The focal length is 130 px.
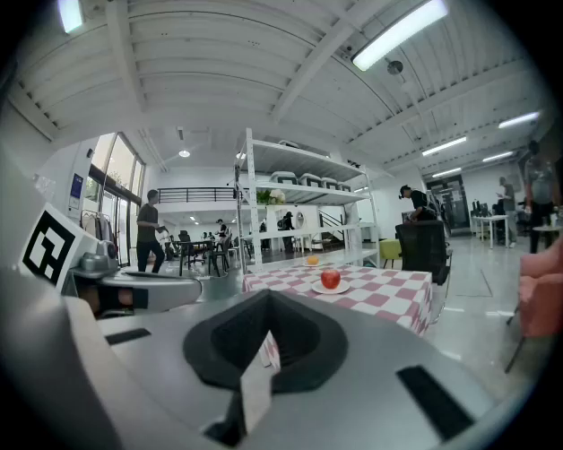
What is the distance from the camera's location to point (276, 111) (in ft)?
5.430

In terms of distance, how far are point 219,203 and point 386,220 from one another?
23.157 ft

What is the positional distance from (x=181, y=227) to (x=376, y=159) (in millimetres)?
8183

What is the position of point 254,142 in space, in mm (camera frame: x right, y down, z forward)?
(-238, -742, 1085)

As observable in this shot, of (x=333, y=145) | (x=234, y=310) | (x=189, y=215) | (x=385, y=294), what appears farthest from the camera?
(x=189, y=215)

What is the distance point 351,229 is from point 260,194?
1.886 m

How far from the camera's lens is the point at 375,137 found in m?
2.327

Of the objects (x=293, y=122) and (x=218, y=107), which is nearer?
(x=218, y=107)

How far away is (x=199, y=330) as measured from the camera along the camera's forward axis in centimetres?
4.8

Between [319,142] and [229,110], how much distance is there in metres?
1.647

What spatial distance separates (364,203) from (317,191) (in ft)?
13.640

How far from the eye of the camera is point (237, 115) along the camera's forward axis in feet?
5.399

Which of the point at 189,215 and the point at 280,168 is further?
the point at 189,215

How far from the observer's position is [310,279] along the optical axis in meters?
0.654

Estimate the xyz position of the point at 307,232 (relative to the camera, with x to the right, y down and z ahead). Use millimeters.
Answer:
(234, 70, 1229)

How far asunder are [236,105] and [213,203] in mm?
5206

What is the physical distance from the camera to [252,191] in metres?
1.028

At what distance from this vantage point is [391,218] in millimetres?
4040

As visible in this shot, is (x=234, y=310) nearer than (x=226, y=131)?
Yes

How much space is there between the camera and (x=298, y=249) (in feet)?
15.640

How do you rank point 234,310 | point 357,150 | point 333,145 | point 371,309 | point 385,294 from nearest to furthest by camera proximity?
point 234,310, point 371,309, point 385,294, point 333,145, point 357,150

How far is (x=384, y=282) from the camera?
45.1 centimetres

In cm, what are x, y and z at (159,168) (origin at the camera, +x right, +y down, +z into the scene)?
(-569.2, -265.5, 470.5)
